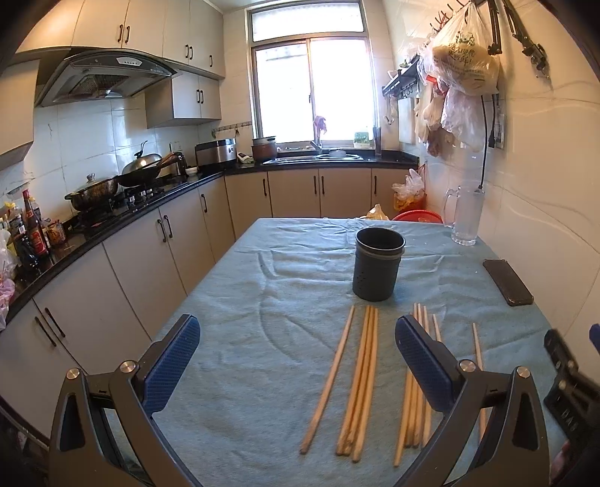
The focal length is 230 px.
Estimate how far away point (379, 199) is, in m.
1.54
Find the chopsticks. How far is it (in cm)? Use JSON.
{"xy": [362, 378], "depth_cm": 23.8}
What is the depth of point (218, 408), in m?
0.21
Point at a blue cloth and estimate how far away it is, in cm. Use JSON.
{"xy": [240, 322], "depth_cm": 33.8}
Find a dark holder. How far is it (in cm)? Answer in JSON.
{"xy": [378, 264], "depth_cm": 32.9}
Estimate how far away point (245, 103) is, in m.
1.84
